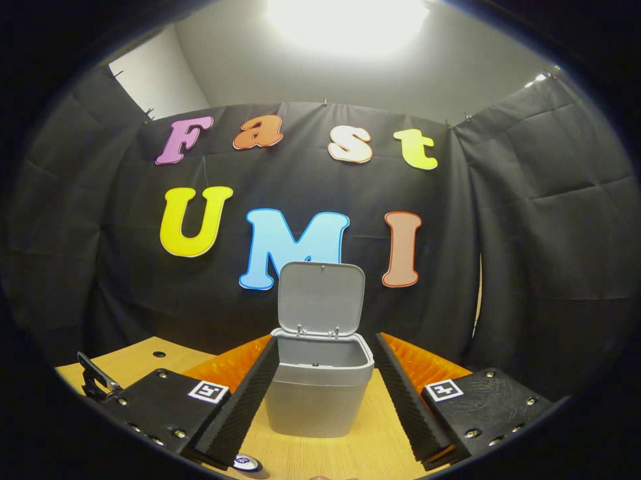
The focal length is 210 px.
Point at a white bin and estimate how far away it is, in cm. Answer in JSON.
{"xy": [313, 399], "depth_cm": 25.2}
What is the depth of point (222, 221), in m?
0.659
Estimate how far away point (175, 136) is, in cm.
69.2
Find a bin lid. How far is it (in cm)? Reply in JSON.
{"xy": [322, 287], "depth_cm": 45.0}
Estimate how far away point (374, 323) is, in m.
0.690
